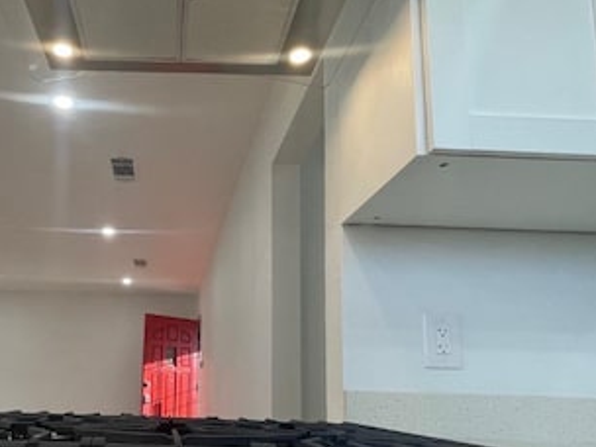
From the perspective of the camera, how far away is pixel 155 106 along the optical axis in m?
2.62

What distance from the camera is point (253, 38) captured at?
1235 mm

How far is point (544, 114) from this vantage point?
111 centimetres

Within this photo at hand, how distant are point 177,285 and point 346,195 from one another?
5.24 meters

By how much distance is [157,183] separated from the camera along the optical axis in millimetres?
3494

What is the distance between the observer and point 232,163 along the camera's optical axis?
3.28m

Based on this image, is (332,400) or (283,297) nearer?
(332,400)

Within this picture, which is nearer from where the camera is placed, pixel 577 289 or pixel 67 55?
pixel 67 55

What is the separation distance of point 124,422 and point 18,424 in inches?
6.9

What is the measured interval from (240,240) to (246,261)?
32cm

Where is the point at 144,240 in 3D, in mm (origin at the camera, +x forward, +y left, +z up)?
(4577, 1319, -138)

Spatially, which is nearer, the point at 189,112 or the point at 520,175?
the point at 520,175

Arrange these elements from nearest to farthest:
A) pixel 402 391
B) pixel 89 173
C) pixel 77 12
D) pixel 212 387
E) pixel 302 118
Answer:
pixel 77 12
pixel 402 391
pixel 302 118
pixel 89 173
pixel 212 387

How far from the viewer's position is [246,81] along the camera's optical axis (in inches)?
98.1

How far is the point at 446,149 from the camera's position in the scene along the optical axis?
1.04m

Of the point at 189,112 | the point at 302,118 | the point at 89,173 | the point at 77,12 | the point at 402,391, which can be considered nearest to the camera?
the point at 77,12

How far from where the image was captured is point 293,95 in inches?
77.5

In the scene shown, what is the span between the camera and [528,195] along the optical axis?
49.8 inches

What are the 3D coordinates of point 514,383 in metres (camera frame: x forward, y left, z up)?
(1.37, -0.48, -0.38)

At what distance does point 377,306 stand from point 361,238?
17 cm

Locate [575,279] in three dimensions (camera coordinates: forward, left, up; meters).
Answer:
(1.48, -0.63, -0.15)

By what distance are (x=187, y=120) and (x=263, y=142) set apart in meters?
0.42

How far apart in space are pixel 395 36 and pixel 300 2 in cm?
19
